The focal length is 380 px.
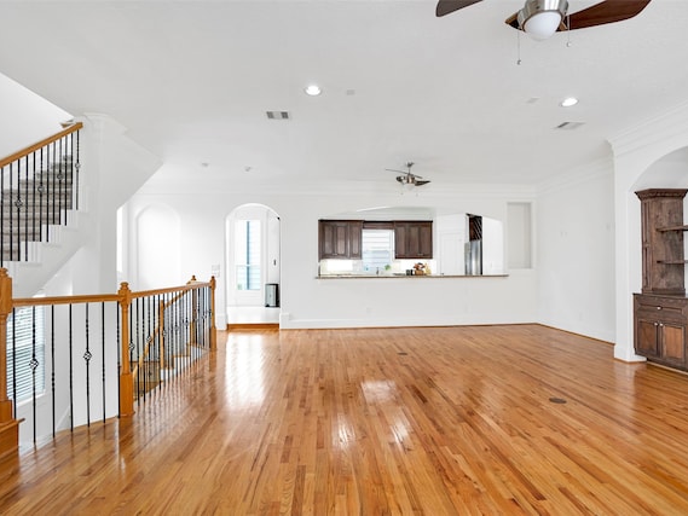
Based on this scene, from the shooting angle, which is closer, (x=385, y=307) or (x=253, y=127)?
(x=253, y=127)

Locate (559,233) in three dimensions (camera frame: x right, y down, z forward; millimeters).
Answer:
(4219, -474, 7365)

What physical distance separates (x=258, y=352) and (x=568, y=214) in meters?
6.08

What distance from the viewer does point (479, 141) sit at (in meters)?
5.24

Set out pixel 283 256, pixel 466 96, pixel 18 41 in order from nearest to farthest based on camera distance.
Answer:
1. pixel 18 41
2. pixel 466 96
3. pixel 283 256

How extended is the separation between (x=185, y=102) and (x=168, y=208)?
14.6ft

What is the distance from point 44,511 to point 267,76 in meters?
3.36

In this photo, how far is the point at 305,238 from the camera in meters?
7.87

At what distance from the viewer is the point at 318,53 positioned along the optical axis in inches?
119

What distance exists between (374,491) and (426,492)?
30cm

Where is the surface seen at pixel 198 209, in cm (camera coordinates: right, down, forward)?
(-292, -98, 784)

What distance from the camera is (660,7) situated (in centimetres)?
246

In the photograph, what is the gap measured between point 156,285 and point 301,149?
4.67m

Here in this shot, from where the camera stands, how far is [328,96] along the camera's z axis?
12.5 ft

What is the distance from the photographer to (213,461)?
258 centimetres

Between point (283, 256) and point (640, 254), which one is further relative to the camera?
point (283, 256)

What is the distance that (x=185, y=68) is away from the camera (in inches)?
130

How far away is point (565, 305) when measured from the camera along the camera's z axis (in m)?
7.20

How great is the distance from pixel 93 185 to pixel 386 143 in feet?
11.7

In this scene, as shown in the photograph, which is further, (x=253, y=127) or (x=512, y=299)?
(x=512, y=299)

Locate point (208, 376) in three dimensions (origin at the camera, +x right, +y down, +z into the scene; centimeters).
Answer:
(-160, 140, 459)

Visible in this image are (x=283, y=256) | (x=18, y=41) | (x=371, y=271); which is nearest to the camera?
(x=18, y=41)

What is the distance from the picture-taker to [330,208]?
26.0 ft
